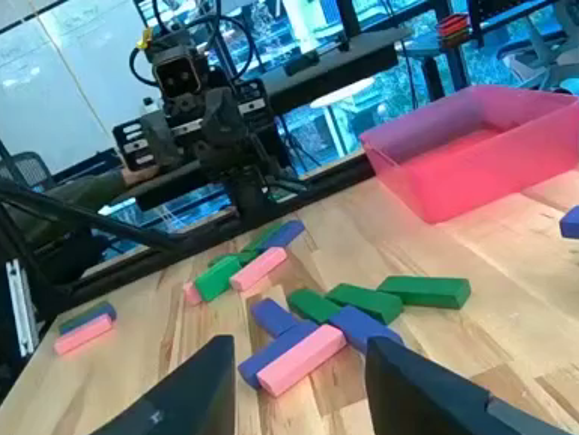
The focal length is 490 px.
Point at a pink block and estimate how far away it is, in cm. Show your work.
Position in the image: (324, 343)
Opposite edges: (263, 387), (339, 331)
Size in the image = √((339 - 263)² + (387 - 331)²) = 94 px
True size ≈ 7.5 cm
Depth = focal length × true size / size in the image = 490 × 7.5 / 94 = 39.1 cm
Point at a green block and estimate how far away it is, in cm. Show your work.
Position in the image: (438, 292)
Opposite edges: (378, 289), (469, 294)
Size in the image = √((469 - 378)² + (294 - 289)²) = 91 px
True size ≈ 7.7 cm
Depth = focal length × true size / size in the image = 490 × 7.7 / 91 = 41.5 cm
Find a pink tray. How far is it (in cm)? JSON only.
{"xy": [504, 155], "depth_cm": 49.0}
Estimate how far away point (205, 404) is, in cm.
7.3
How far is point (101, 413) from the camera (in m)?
0.463
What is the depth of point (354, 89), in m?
1.113
